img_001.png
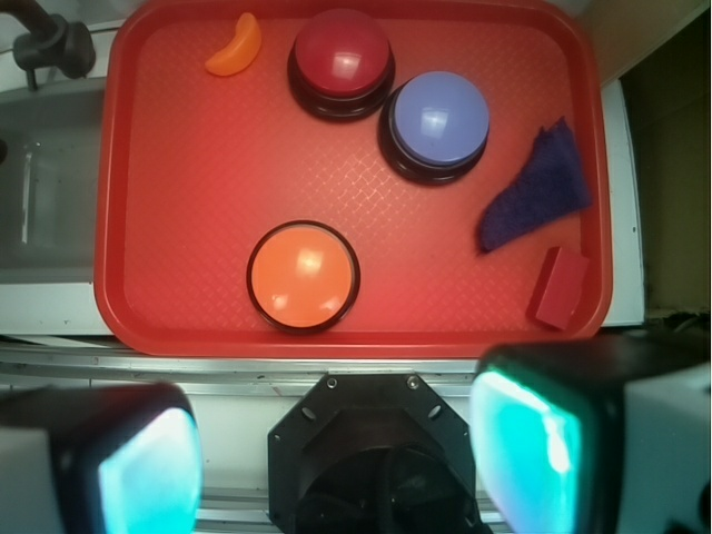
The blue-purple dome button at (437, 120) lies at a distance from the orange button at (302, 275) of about 15.1 cm.
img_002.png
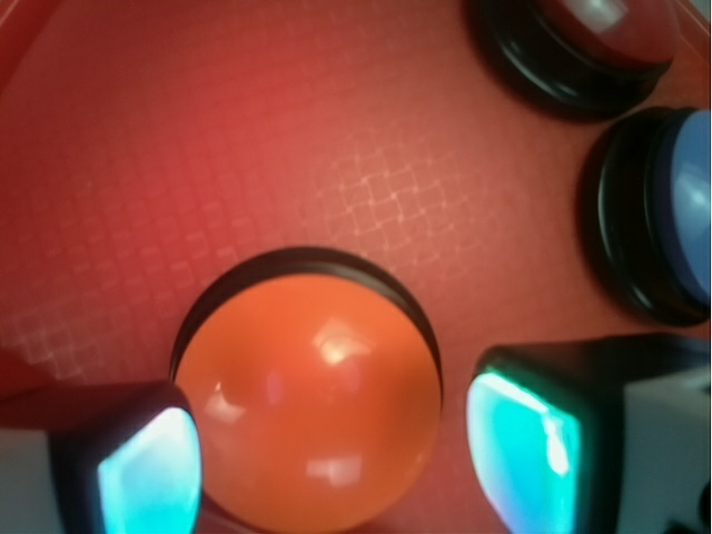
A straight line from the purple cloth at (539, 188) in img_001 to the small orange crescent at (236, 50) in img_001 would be 26.8 cm long.
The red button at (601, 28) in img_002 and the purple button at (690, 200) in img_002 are 6.3 cm apart.
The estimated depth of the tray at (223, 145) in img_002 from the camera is 12.5 cm.
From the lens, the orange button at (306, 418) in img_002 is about 9.1 cm away.
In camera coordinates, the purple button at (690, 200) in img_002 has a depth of 10.6 cm.
